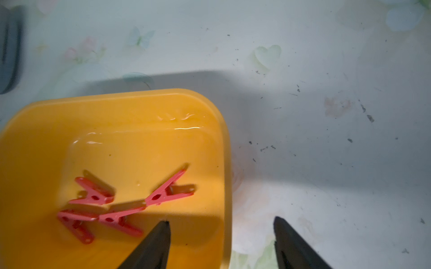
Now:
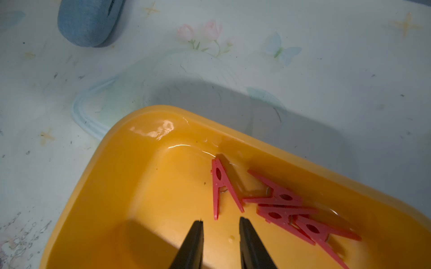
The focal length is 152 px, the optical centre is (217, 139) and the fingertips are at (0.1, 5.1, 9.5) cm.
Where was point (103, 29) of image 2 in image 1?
[3, 76]
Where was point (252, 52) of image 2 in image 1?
[121, 48]
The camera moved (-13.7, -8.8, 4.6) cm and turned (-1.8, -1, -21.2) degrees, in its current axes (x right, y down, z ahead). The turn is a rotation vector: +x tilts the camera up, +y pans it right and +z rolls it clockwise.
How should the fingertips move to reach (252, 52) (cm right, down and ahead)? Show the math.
Same point in image 1: (121, 48)
Lens distortion: small
Corrected for the turn = (121, 48) rotated by (1.8, 1, 21.2) degrees = (163, 14)
Parallax in x = 163 − 252 = -89 px
Pixels from centre = 163 − 217 = -54 px
Depth = (focal length × move right − pixels from centre × move ahead) / parallax = (152 × (-13.7) − (-54) × 4.6) / (-89) = (-2082.4 − (-248.4)) / (-89) = -1834 / (-89) = 20.6 cm
Right of the camera ≈ 4.8 cm
Down from the camera ≈ -11.0 cm
From the fingertips = (right, down, depth) − fingertips = (4.8, -11.0, 20.6) − (0.1, 5.1, 9.5) = (4.7, -16.1, 11.1) cm
Between the fingers? no
